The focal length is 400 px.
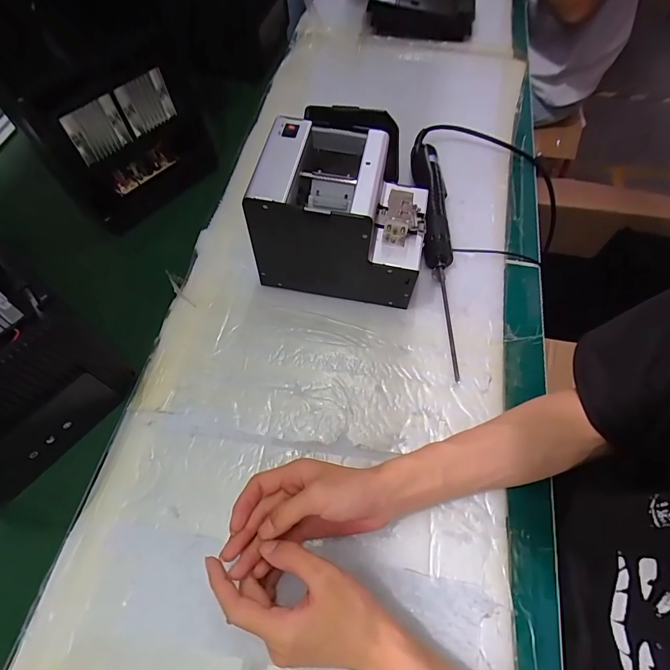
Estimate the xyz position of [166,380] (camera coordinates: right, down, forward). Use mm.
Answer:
(-182, 49, 439)

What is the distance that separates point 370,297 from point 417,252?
0.256 feet

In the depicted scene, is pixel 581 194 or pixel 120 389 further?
pixel 581 194

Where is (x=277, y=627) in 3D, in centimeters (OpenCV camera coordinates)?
(-3.9, 20.3, 28.1)

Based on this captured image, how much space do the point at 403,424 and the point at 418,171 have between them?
0.39 m

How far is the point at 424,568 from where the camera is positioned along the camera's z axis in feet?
1.17

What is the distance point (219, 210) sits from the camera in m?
0.56

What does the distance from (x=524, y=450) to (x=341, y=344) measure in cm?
21.1

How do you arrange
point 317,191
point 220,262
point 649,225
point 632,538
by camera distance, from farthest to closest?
point 649,225 → point 220,262 → point 317,191 → point 632,538

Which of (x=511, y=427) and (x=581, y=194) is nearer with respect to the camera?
(x=511, y=427)

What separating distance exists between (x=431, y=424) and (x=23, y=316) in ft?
1.35

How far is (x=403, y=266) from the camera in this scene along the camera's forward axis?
42.4cm

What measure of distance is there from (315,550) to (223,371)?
20.2 cm

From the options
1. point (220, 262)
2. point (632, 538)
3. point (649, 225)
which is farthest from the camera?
point (649, 225)

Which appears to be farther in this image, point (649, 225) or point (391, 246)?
point (649, 225)

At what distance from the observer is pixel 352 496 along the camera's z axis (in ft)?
1.06

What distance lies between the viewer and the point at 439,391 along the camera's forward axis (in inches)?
17.07

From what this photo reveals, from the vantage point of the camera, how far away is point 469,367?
0.45 metres

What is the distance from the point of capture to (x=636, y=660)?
26.8 centimetres

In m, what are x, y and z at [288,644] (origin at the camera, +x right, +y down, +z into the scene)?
(-0.032, 0.212, 0.277)

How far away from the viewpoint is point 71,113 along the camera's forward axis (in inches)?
18.24

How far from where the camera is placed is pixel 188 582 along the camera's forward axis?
34.7cm

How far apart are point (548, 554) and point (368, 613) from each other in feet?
0.61
